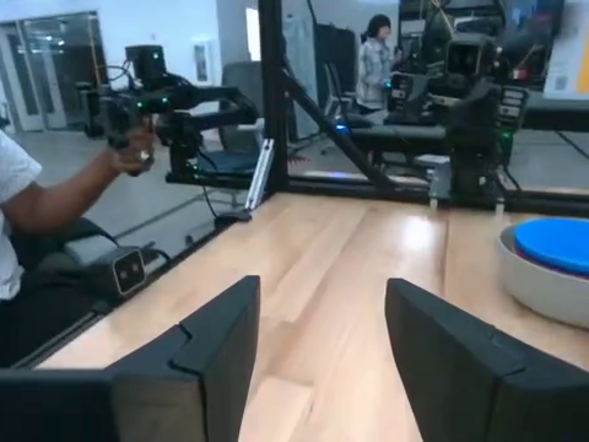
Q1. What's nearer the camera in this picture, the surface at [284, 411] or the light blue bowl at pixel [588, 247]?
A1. The surface at [284, 411]

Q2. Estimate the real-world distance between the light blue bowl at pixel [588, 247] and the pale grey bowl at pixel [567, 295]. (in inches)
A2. Roughly 2.4 in

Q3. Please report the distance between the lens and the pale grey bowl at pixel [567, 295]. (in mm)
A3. Roughly 377 mm

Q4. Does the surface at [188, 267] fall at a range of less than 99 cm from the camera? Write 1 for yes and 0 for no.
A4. 1

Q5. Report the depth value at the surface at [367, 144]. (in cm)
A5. Roughly 113.0 cm

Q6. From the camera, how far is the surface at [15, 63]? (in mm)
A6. Roughly 4097 mm

